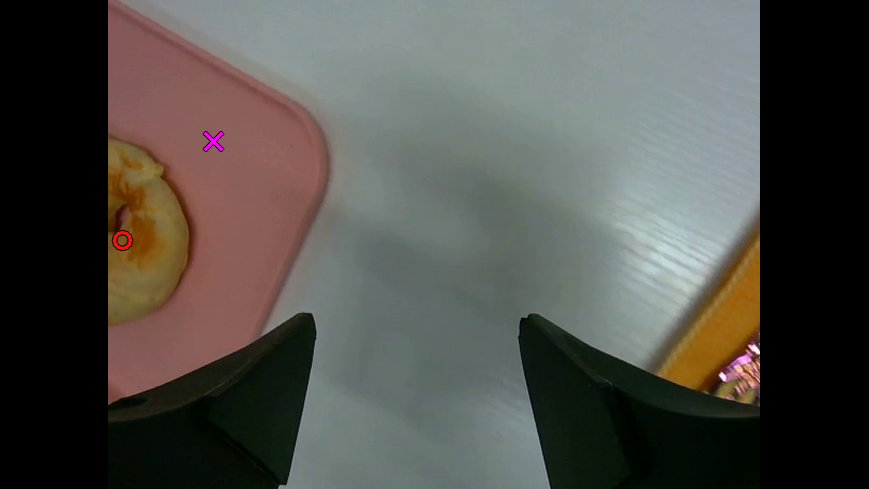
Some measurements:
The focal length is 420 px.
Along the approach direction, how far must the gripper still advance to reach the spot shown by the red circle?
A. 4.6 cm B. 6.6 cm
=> B
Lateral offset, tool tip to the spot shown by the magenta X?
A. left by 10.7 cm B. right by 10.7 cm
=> A
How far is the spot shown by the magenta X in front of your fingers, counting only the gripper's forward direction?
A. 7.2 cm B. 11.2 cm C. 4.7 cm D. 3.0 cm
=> B
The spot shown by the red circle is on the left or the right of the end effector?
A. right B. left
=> B
